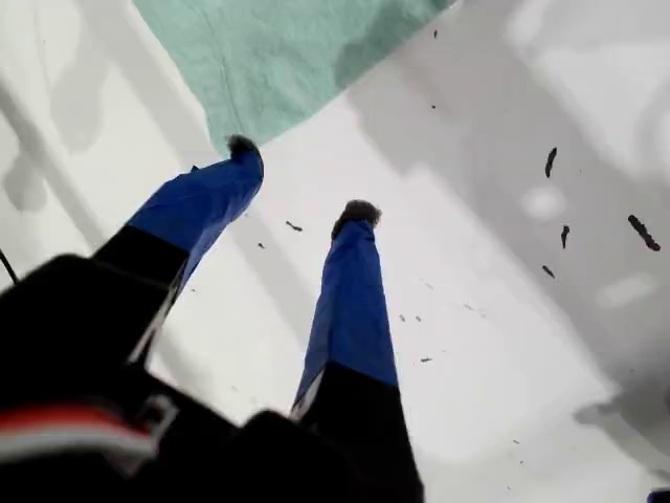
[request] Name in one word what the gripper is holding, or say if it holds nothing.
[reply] Nothing
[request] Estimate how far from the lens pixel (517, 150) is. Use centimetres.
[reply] The photo places pixel (517, 150) at a depth of 18.6 centimeters.
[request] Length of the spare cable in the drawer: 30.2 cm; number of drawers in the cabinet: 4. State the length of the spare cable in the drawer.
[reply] 30.2 cm
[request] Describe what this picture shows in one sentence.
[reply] A gripper with two blue-covered, dark-tipped fingers is open above a white surface with dark marks on it, with a pale green cloth at the top.
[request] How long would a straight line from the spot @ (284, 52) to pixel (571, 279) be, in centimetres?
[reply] Between the spot @ (284, 52) and pixel (571, 279), the distance is 14.8 centimeters.
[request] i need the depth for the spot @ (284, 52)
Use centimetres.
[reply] Along the camera's viewing axis, the spot @ (284, 52) is 21.9 centimeters out.
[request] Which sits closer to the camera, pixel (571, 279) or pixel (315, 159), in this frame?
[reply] Looking at pixel (571, 279) and pixel (315, 159), what sits nearer the lens is pixel (571, 279).
